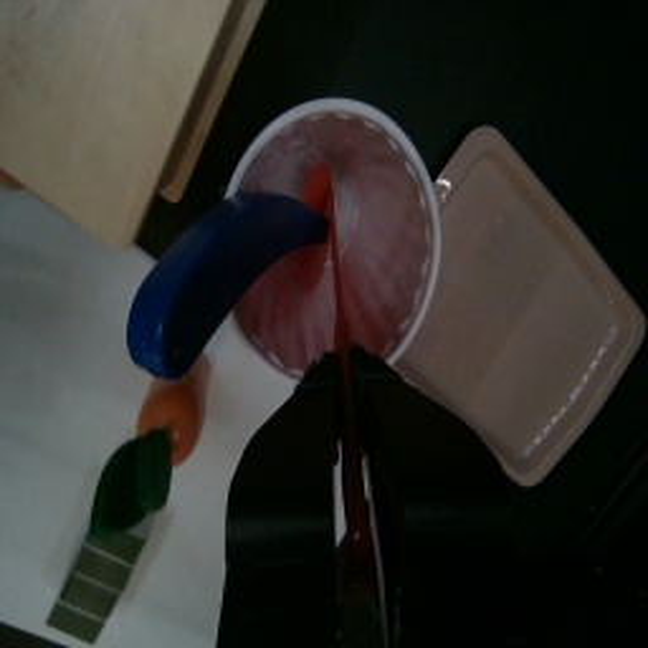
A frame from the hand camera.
Relative to the camera, is the red cup at (353, 193) nearer than the white lidded container at (535, 305)? Reply YES or NO.

YES

Relative to the camera, is the point at (378, 348) nearer than the point at (218, 39)? Reply YES or NO.

NO

Relative to the camera, is the point at (520, 196) nearer than the blue utensil at (224, 274)? Reply YES or NO.

NO

Relative to the camera, is the point at (456, 431) nearer than the point at (110, 145)? Reply YES or NO.

YES

